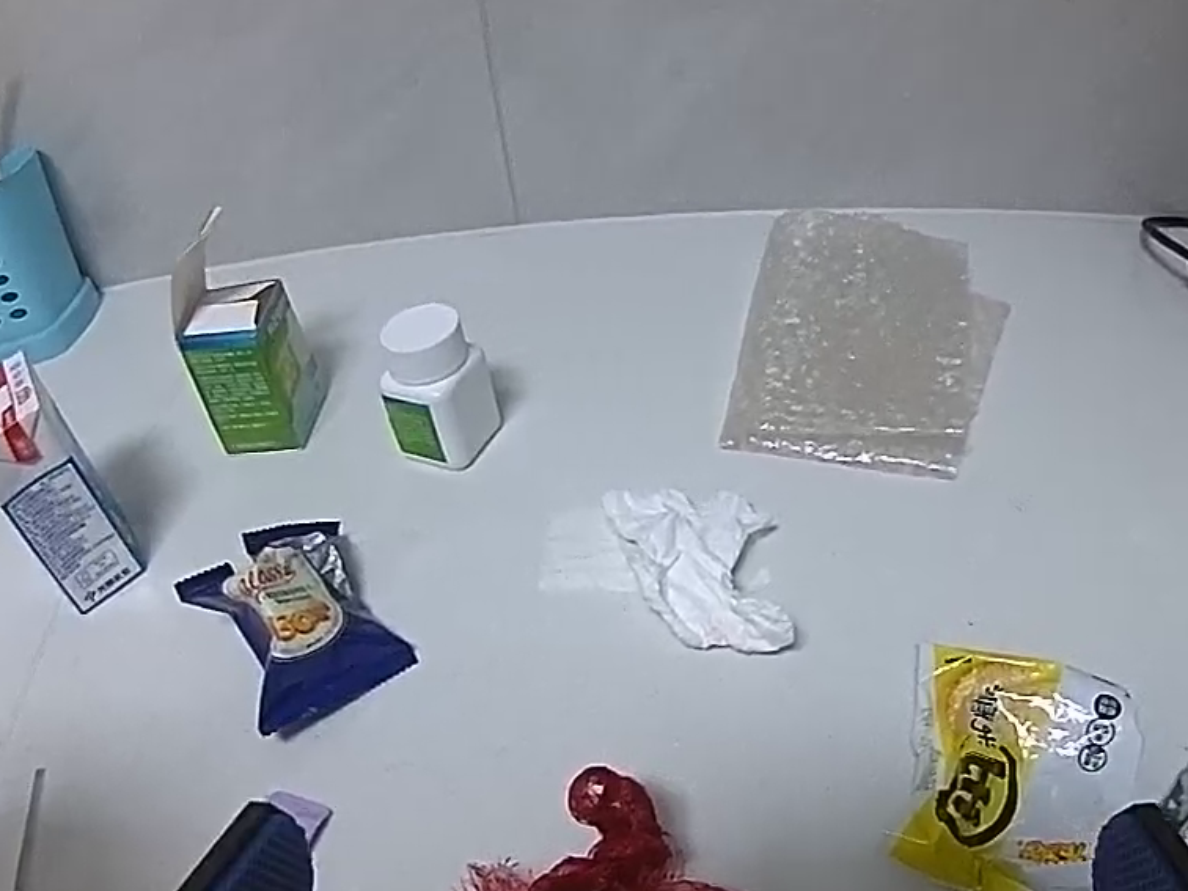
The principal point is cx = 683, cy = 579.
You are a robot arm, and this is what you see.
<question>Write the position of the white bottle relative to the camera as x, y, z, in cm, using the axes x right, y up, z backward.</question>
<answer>(-11.7, 7.0, -40.2)</answer>
